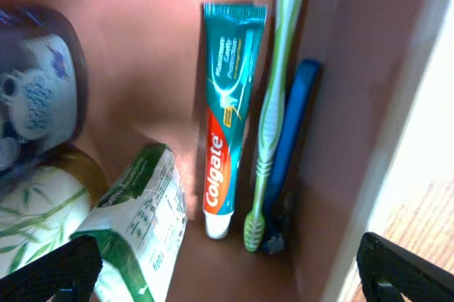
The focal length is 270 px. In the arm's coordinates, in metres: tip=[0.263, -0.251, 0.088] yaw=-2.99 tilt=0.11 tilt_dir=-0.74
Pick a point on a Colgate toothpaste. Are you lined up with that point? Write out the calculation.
Colgate toothpaste: pixel (234, 21)
Spot straight below the gripper: (232, 162)
Gap right in the image: about 0.000 m
Gap up in the image: about 0.077 m
Image right, in the arm's axes = (cos(yaw), sin(yaw)) = (cos(-2.99), sin(-2.99)) = (-0.989, -0.151)
Image up, in the arm's axes = (-sin(yaw), cos(yaw)) = (0.151, -0.989)
Move = gap right * image right + gap up * image up = 0.000 * (-0.989, -0.151) + 0.077 * (0.151, -0.989) = (0.012, -0.076) m
Target = tip + move = (0.263, -0.251) + (0.012, -0.076) = (0.275, -0.327) m
Length of the move = sqrt(0.012^2 + (-0.076)^2) = 0.077 m
Lined up (within 0.02 m)? 0.077 >= 0.02, so no
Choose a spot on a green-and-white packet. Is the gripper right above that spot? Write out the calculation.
Green-and-white packet: pixel (131, 212)
Spot straight below the gripper: (232, 162)
Gap right in the image: about -0.043 m
Gap up in the image: about -0.007 m
Image right, in the arm's axes = (cos(yaw), sin(yaw)) = (cos(-2.99), sin(-2.99)) = (-0.989, -0.151)
Image up, in the arm's axes = (-sin(yaw), cos(yaw)) = (0.151, -0.989)
Move = gap right * image right + gap up * image up = -0.043 * (-0.989, -0.151) + (-0.007) * (0.151, -0.989) = (0.041, 0.013) m
Target = tip + move = (0.263, -0.251) + (0.041, 0.013) = (0.304, -0.238) m
Length of the move = sqrt(0.041^2 + 0.013^2) = 0.043 m
Lined up (within 0.02 m)? 0.043 >= 0.02, so no
